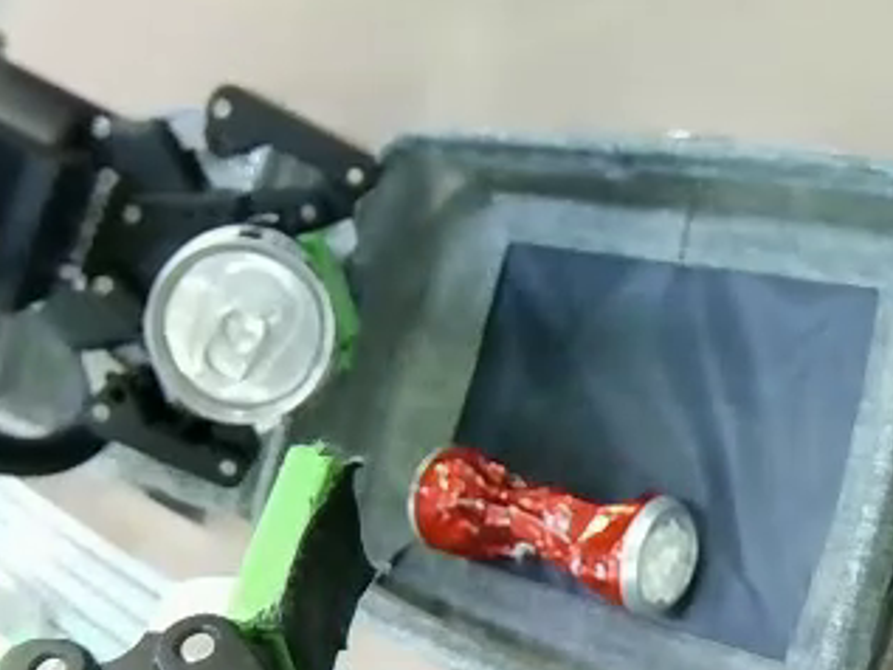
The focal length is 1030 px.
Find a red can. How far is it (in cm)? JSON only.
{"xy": [542, 527], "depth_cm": 42.0}
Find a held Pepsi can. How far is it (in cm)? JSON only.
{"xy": [240, 322], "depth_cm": 28.9}
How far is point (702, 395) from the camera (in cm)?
45.0
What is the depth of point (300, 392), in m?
0.295
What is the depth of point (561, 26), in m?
0.578
